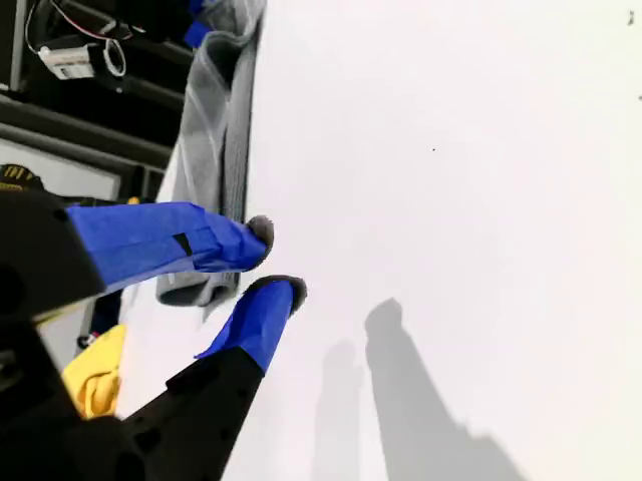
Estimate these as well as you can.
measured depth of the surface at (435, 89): 15.0 centimetres
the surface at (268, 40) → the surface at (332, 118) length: 15.7 centimetres
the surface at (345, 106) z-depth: 20.3 centimetres
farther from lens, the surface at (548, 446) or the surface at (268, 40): the surface at (268, 40)
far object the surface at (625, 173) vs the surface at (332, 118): the surface at (332, 118)
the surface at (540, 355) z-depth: 9.9 centimetres
